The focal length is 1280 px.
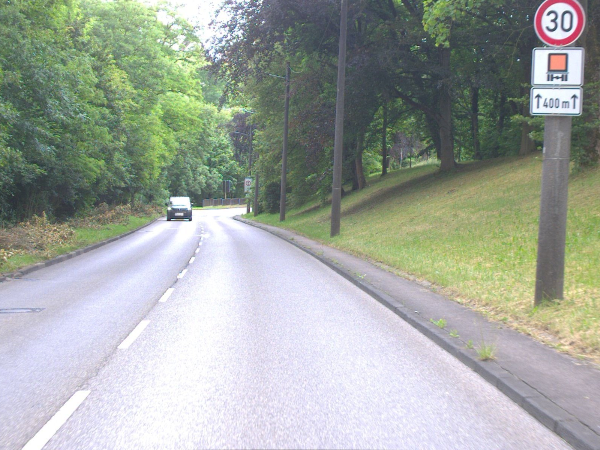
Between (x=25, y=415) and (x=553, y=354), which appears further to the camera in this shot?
(x=553, y=354)

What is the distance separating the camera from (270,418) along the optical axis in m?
8.95

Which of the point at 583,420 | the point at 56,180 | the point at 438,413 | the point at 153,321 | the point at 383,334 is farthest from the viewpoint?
the point at 56,180

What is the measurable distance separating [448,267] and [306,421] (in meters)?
15.0

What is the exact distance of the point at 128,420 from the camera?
8.92 m

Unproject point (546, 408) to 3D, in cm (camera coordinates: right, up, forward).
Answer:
(171, -127, 895)

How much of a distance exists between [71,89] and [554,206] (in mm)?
24802

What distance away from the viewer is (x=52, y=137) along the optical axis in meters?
45.5

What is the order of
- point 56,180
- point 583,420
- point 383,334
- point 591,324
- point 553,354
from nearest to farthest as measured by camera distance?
point 583,420
point 553,354
point 591,324
point 383,334
point 56,180

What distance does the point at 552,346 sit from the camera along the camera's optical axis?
503 inches

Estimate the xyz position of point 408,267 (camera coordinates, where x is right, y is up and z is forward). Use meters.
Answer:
(2.28, -0.89, 26.99)

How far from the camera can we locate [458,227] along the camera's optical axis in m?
35.2

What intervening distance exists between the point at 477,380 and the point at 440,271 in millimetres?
12752

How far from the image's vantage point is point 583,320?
547 inches

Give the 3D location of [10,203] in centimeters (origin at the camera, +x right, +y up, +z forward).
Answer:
(-1056, 76, 4674)

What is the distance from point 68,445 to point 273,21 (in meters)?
54.1

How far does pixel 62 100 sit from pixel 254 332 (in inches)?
1236

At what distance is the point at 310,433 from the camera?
842 cm

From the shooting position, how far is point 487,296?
59.9 ft

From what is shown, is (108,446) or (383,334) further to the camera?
(383,334)

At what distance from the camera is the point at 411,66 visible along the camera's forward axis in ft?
187

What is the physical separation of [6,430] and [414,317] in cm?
845
